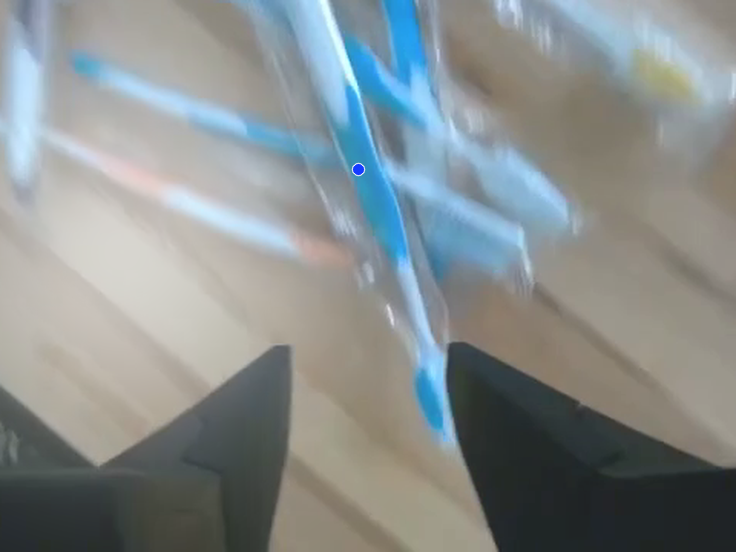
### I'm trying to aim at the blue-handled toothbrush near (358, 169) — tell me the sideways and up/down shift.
0.1 in left and 1.2 in up

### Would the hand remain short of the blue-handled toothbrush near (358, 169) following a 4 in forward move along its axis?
nope

